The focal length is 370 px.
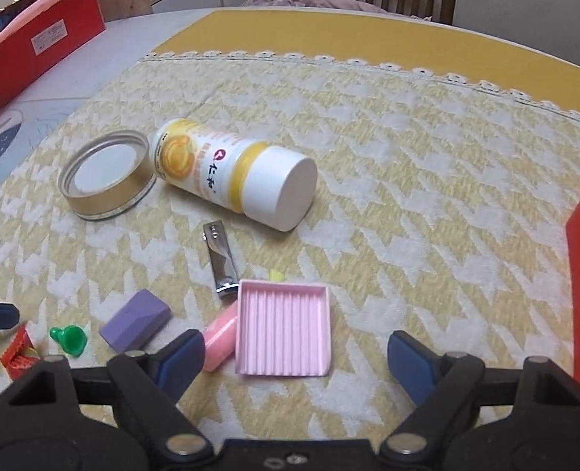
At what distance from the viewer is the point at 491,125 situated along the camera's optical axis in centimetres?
28.1

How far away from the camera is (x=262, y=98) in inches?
12.86

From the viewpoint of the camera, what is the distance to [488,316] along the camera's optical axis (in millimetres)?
175

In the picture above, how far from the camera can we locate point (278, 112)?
30.9 centimetres

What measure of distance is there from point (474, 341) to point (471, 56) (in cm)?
35.6

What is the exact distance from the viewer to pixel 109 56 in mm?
487

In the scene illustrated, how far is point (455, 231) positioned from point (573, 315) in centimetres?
9.1

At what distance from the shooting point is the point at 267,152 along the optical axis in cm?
20.1

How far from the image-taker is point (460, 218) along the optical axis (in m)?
0.219

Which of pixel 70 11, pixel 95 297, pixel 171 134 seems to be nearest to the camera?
pixel 95 297

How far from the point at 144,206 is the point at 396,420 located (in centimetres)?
20.9

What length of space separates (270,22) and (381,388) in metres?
0.486

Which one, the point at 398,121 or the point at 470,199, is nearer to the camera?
the point at 470,199

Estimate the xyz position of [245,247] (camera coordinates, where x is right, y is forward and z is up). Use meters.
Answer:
(-0.026, 0.218, -0.007)

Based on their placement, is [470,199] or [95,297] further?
[470,199]

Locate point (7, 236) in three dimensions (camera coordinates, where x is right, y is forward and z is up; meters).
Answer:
(-0.237, 0.249, 0.002)

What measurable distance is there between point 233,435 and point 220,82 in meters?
0.322

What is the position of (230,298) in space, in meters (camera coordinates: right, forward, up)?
(-0.032, 0.197, -0.034)

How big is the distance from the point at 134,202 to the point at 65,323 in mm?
98

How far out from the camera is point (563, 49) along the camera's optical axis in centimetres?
84.9

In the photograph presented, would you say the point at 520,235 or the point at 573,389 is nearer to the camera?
the point at 573,389

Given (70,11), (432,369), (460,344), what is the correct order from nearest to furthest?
1. (432,369)
2. (460,344)
3. (70,11)

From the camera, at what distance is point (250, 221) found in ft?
0.756
